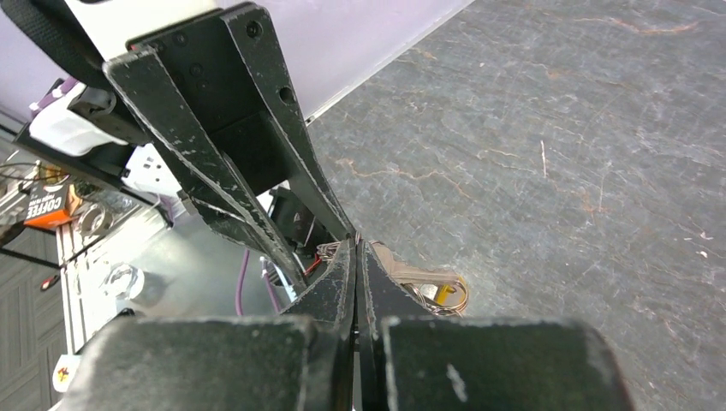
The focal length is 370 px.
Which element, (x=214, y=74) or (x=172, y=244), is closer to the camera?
(x=214, y=74)

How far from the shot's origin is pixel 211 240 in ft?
2.408

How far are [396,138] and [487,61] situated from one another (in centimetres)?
22.8

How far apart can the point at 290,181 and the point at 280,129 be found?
0.130 feet

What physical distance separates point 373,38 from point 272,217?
1.575ft

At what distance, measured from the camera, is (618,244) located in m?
0.499

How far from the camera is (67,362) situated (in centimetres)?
67.2

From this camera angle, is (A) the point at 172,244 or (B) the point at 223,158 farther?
(A) the point at 172,244

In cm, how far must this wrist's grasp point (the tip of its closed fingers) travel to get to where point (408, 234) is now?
46.4

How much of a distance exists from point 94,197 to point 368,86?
0.646 meters

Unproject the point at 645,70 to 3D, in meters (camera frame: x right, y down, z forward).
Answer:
(0.457, -0.218, 0.588)

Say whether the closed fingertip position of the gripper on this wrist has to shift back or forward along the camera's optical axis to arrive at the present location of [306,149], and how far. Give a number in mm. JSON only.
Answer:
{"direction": "forward", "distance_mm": 30}

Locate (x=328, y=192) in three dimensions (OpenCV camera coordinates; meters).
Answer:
(-0.016, -0.007, 0.177)

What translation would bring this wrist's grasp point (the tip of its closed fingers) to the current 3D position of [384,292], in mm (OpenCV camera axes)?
(8, 4, -57)

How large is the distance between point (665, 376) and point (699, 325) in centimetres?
7.4

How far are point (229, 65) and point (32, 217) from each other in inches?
39.50

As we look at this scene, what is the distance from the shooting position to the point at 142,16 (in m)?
0.165

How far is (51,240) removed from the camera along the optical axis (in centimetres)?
199.4

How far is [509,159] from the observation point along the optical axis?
0.601 meters

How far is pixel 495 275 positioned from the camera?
21.06 inches

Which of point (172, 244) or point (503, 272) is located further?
point (172, 244)

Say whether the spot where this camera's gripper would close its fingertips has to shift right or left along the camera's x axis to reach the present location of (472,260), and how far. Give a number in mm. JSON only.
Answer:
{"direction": "right", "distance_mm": 168}

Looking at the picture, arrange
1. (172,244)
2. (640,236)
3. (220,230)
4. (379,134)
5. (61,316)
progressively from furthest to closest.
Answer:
(61,316), (172,244), (379,134), (640,236), (220,230)

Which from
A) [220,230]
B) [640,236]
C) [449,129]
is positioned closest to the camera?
[220,230]

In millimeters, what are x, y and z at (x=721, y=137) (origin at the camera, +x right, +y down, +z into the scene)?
(503, -96, 512)

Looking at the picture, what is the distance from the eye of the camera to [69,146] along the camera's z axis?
0.427 metres

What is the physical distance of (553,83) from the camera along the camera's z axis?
0.632m
